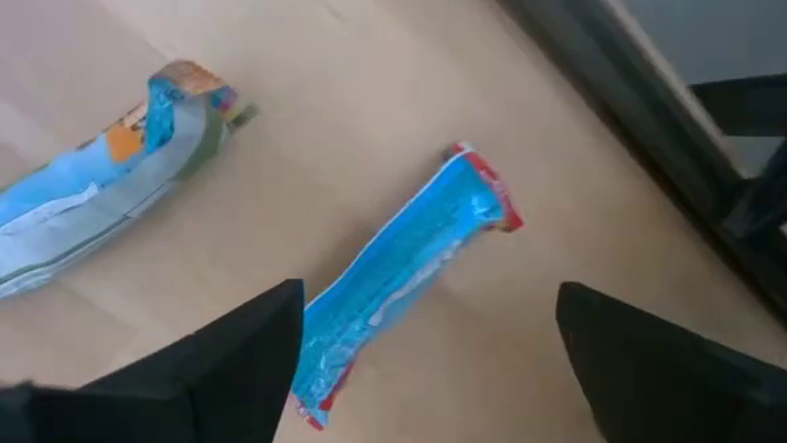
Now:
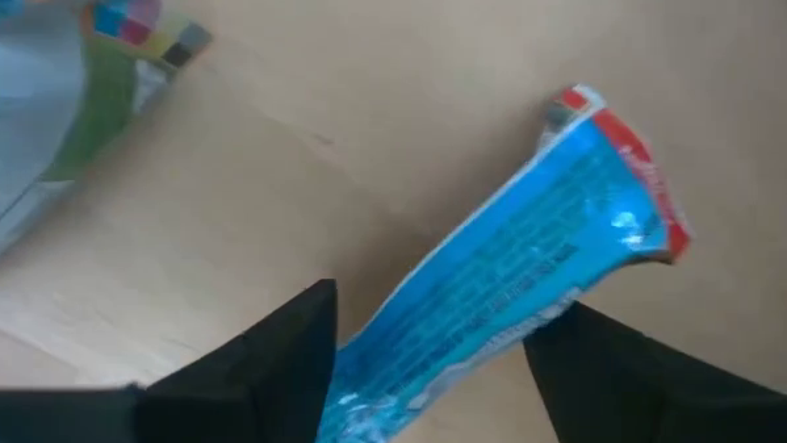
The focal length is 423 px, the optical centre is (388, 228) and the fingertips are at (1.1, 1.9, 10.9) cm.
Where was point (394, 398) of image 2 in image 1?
[360, 315]
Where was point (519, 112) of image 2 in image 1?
[427, 153]
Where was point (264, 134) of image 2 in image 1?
[284, 167]
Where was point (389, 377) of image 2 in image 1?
[357, 301]
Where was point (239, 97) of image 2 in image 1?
[271, 145]
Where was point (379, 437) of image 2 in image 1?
[350, 348]
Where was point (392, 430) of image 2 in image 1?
[359, 340]
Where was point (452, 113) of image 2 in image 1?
[389, 154]
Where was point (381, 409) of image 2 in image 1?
[353, 324]
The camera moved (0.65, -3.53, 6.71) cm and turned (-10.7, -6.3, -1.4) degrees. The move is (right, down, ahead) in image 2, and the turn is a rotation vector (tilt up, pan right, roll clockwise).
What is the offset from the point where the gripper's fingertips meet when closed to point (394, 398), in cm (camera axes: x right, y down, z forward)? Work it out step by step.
Match in image 1: (360, 315)
Lens distortion: small
Corrected for the turn = (360, 315) rotated by (10.7, 6.3, 1.4) degrees = (406, 235)
Disparity in y = 235 - 398 = -163 px
Pixels from centre = 235 - 228 = 7 px
Depth = (focal length * move down - pixels from centre * move ahead) / disparity = (423 * (-3.53) - 7 * 6.71) / (-163) = (-1493.19 - 46.97) / (-163) = -1540.16 / (-163) = 9.4 cm
Right of the camera = (x - centre x) * depth / focal length = (394 - 388) * 9.4 / 423 = 0.1 cm
Down from the camera = (y - centre y) * depth / focal length = (398 - 228) * 9.4 / 423 = 3.8 cm
Offset = (right, down, depth) - fingertips = (0.1, 3.8, 9.4) - (1.1, 1.9, 10.9) = (-1.0, 1.9, -1.5) cm
If I closed now, would that point be between the fingertips? maybe
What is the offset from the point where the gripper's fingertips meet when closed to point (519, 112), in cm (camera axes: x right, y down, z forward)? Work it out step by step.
Match in image 1: (427, 153)
Lens distortion: small
Corrected for the turn = (427, 153) rotated by (10.7, 6.3, 1.4) degrees = (481, 67)
Disparity in y = 67 - 112 = -45 px
Pixels from centre = 67 - 228 = -161 px
Depth = (focal length * move down - pixels from centre * move ahead) / disparity = (423 * (-3.53) - (-161) * 6.71) / (-45) = (-1493.19 - (-1080.31)) / (-45) = -412.88 / (-45) = 9.2 cm
Right of the camera = (x - centre x) * depth / focal length = (519 - 388) * 9.2 / 423 = 2.8 cm
Down from the camera = (y - centre y) * depth / focal length = (112 - 228) * 9.2 / 423 = -2.5 cm
Offset = (right, down, depth) - fingertips = (2.8, -2.5, 9.2) - (1.1, 1.9, 10.9) = (1.7, -4.4, -1.7) cm
If I closed now, would that point be between the fingertips? no
